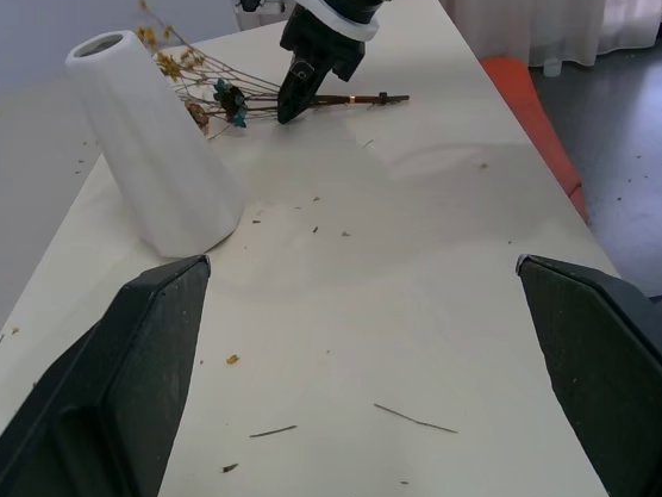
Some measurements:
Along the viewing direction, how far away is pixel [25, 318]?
32.5 cm.
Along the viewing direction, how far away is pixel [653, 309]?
7.4 cm.
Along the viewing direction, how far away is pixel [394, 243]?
30.4 cm.
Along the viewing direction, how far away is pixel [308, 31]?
36.9 cm.
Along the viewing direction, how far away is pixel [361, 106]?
43.9 cm.
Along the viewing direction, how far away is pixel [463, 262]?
28.1 cm.
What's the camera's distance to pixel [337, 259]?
30.6 cm.
